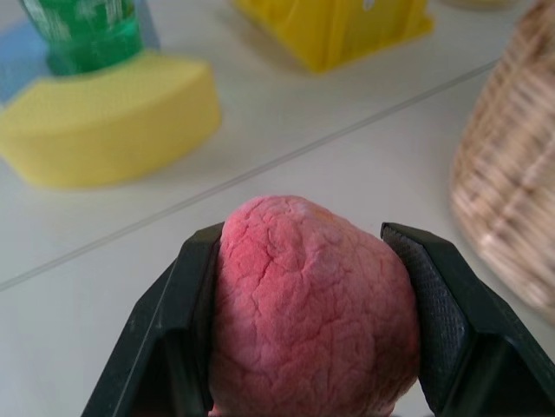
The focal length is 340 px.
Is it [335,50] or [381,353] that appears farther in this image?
[335,50]

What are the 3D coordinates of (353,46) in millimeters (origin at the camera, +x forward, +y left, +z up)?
(293, -65, 141)

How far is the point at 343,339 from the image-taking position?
6.4cm

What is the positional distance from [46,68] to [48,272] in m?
0.143

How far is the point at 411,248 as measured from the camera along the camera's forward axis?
7.9cm

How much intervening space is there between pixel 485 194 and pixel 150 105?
0.195 meters

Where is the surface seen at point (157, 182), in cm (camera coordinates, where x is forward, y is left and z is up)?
(23.1, 8.1, 1.9)

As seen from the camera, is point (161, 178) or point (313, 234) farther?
point (161, 178)

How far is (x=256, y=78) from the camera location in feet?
0.955

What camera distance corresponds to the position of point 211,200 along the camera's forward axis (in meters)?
0.220

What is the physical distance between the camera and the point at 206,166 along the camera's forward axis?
237 mm

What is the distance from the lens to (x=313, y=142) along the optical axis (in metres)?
0.244

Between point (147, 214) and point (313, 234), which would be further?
point (147, 214)

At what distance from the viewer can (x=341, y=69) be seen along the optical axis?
0.295 metres

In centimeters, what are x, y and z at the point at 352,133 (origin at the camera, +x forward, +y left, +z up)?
(24.8, -5.4, 5.6)

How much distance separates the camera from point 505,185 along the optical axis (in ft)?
0.538

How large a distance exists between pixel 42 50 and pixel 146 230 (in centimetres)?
15.3

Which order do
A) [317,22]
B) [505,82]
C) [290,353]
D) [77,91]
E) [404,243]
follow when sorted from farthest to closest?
[317,22] > [77,91] > [505,82] > [404,243] > [290,353]

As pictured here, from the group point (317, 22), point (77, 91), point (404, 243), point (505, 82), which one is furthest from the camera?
point (317, 22)

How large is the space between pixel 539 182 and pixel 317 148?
0.131 m

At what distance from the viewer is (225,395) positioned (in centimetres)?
6.6

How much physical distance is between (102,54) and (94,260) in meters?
0.132
